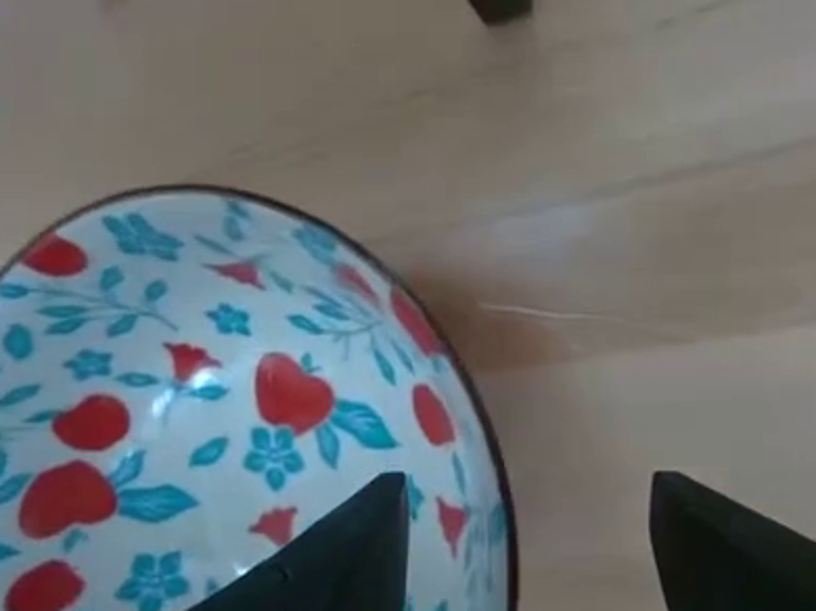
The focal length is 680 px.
Distance the end effector must still advance to come level with the bowl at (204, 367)?
5.3 centimeters.
What lateral offset do the fingertips have to make up to be aligned with the bowl?
7.2 centimeters left.
